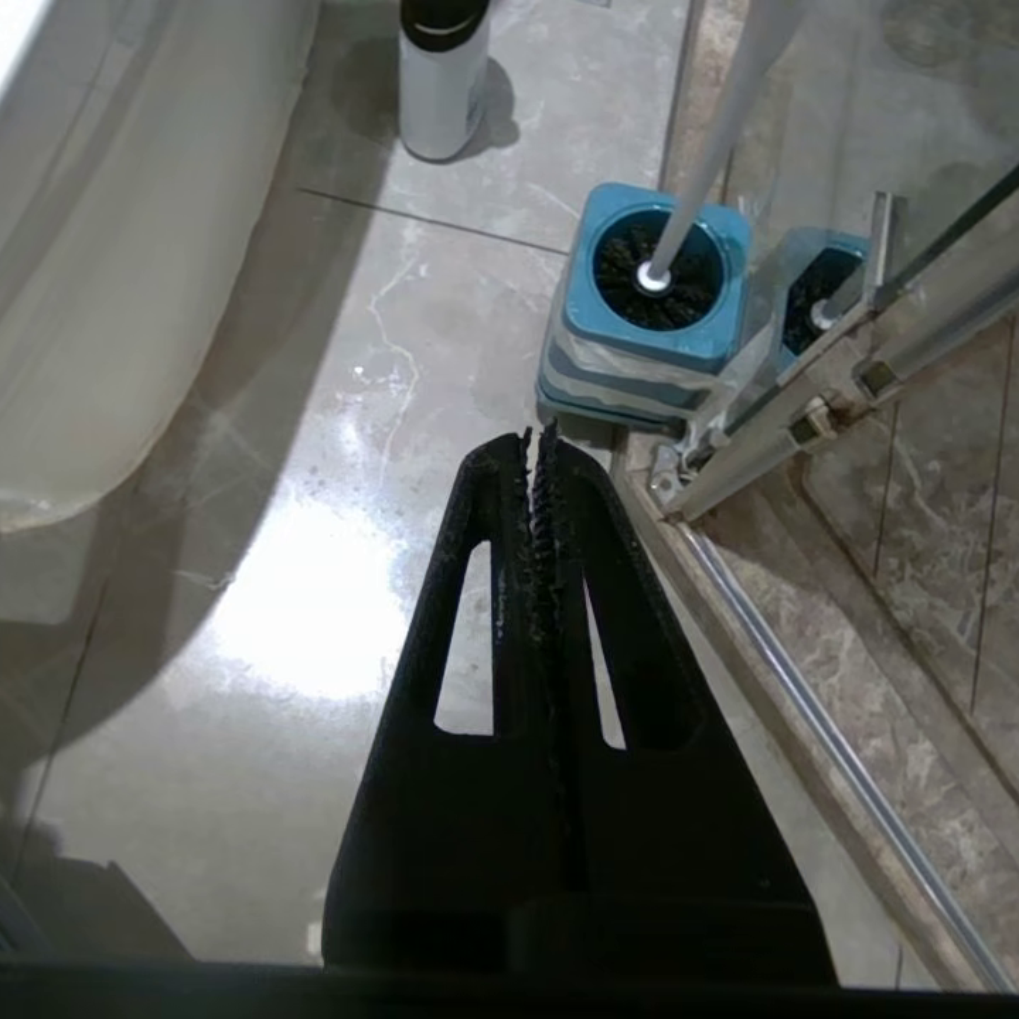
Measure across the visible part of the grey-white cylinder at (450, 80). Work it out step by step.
Real size ~ 6.1 cm
Edge pixels: (400, 80), (483, 81)
Size in pixels = sqrt((483 - 400)**2 + (81 - 80)**2) = 83 px
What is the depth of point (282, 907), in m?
0.611
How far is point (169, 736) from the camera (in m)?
0.635
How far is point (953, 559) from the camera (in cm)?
65.2
